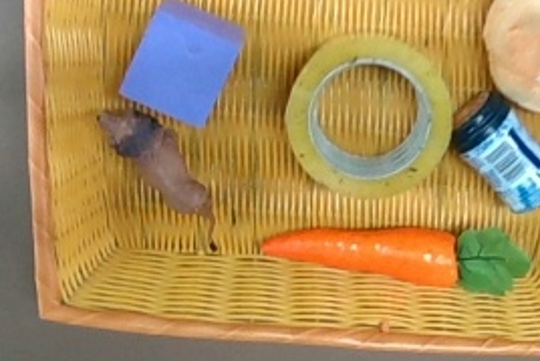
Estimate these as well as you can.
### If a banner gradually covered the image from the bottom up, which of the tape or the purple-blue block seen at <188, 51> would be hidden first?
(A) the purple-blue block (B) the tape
B

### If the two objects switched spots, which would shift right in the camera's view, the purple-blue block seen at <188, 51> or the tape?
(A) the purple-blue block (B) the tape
A

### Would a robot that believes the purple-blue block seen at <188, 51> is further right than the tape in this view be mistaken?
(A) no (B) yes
B

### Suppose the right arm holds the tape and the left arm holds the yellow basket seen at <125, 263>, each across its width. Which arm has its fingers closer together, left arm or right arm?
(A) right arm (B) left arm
A

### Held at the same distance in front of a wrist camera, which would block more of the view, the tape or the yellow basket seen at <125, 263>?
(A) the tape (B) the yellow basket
B

